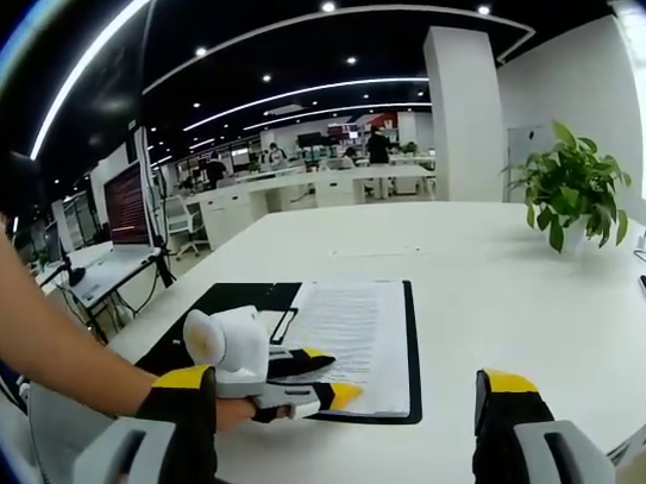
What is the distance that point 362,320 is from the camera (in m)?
0.390

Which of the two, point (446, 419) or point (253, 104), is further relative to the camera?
point (253, 104)

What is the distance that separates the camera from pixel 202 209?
2866 millimetres

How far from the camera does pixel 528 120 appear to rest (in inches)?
89.97

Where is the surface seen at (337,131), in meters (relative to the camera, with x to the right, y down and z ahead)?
(0.276, -2.404, 5.067)

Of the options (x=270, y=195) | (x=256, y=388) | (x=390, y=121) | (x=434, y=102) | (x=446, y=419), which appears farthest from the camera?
(x=390, y=121)

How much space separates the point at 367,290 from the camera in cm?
47.2

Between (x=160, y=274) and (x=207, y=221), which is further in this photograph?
(x=207, y=221)

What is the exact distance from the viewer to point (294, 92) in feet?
15.606

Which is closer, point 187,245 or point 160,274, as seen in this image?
point 160,274

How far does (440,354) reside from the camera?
29.8 centimetres

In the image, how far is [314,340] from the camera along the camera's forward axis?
36.0 centimetres

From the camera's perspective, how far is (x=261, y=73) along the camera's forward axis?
148.87 inches

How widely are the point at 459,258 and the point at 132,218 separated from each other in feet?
2.886

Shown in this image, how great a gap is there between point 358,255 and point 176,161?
6.433 meters

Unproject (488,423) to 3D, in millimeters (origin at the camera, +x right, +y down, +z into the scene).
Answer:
(79, 86, 77)

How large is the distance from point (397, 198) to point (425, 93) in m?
3.391

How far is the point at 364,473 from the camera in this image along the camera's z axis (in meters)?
0.165

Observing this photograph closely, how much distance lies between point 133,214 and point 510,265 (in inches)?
38.81

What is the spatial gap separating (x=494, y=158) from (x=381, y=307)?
288.7cm

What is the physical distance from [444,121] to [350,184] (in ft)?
4.379

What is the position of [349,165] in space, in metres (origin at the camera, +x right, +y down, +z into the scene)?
(0.450, -1.363, 4.321)

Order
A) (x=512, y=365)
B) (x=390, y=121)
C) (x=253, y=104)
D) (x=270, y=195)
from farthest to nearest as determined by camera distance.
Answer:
1. (x=390, y=121)
2. (x=253, y=104)
3. (x=270, y=195)
4. (x=512, y=365)
